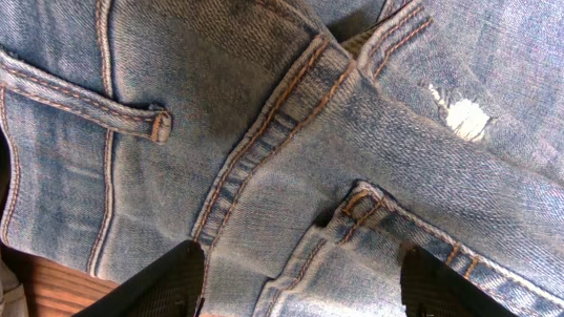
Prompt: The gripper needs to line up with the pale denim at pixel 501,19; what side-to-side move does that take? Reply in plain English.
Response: Probably 94 mm to the right.

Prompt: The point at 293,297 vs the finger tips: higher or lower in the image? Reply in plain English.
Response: In the image, the point at 293,297 appears lower than the finger tips.

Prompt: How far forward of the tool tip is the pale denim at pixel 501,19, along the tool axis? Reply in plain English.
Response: 100 mm or so.

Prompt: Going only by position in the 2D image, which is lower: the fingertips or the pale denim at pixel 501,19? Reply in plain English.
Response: In the 2D image, the fingertips appear lower than the pale denim at pixel 501,19.

